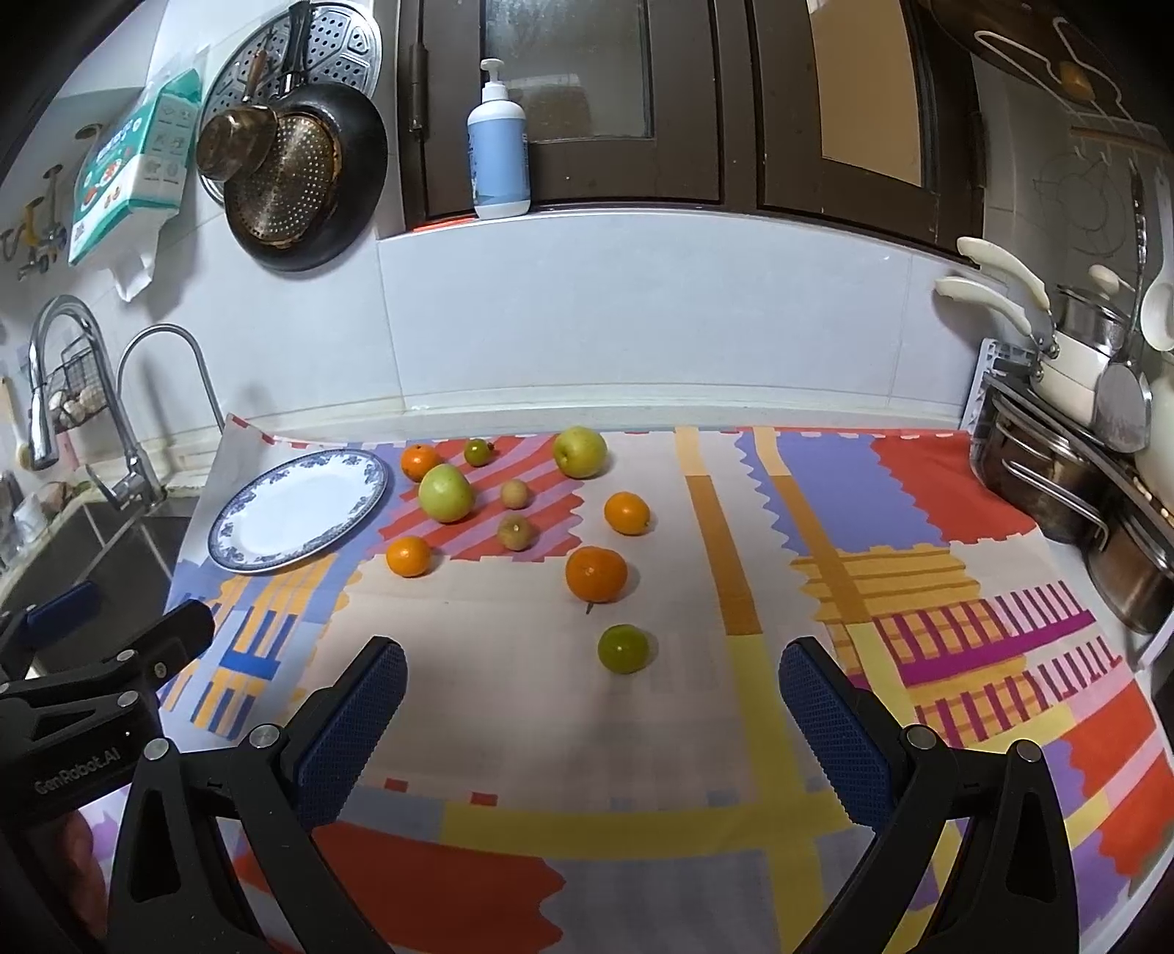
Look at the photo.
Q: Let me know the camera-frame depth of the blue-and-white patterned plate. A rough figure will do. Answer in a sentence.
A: Looking through the camera, the blue-and-white patterned plate is about 17 inches away.
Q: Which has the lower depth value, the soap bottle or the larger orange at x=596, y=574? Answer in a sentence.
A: When the soap bottle and the larger orange at x=596, y=574 are compared by distance to the camera, the closer is the larger orange.
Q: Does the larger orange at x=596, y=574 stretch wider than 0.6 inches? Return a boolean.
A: true
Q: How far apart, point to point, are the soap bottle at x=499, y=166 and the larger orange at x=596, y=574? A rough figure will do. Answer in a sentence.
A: Going straight from the soap bottle at x=499, y=166 to the larger orange at x=596, y=574 covers 16 inches.
